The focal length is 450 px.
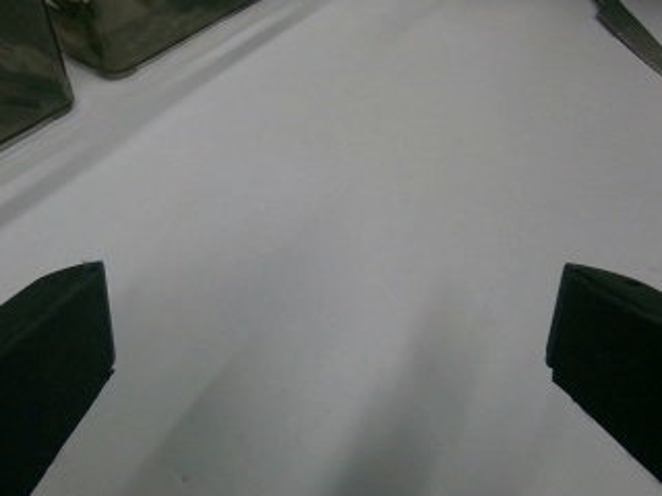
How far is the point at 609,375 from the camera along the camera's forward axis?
0.252ft

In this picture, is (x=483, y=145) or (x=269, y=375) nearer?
(x=269, y=375)

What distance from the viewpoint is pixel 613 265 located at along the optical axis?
0.576 feet

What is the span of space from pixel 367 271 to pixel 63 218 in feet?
0.351

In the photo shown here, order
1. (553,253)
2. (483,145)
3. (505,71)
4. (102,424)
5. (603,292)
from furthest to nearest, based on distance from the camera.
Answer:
(505,71), (483,145), (553,253), (102,424), (603,292)

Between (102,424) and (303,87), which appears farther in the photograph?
(303,87)

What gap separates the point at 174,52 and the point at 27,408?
20.2 centimetres

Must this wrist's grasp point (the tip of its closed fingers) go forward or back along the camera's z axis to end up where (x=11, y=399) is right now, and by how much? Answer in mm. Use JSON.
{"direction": "back", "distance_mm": 58}

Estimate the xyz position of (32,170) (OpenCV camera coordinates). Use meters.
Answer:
(-0.112, -0.029, 0.158)

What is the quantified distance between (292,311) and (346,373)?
0.025 meters

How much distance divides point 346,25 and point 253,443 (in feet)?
0.759

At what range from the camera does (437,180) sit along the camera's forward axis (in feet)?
0.620

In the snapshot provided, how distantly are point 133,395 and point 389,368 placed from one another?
0.240ft

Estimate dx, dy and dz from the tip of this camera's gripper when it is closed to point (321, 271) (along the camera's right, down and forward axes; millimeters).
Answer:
(-2, 1, 39)

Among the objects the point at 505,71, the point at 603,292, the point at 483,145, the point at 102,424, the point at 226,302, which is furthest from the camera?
the point at 505,71

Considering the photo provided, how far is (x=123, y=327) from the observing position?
128 millimetres

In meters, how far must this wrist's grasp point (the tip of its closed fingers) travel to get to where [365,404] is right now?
0.040

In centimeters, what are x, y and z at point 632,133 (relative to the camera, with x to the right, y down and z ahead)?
(14.5, -5.6, 23.1)

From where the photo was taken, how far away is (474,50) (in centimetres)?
26.1

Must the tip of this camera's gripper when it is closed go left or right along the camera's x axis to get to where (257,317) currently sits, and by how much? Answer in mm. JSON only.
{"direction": "left", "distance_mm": 22}

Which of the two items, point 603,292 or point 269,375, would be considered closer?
point 603,292

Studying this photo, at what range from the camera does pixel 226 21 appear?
0.242m

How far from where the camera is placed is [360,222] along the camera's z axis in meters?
0.169

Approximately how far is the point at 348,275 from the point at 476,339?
0.045m

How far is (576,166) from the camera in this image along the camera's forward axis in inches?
8.23

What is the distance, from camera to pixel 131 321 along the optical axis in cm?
13.0

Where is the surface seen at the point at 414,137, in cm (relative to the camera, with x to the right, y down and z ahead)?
(3.7, -4.9, 20.5)
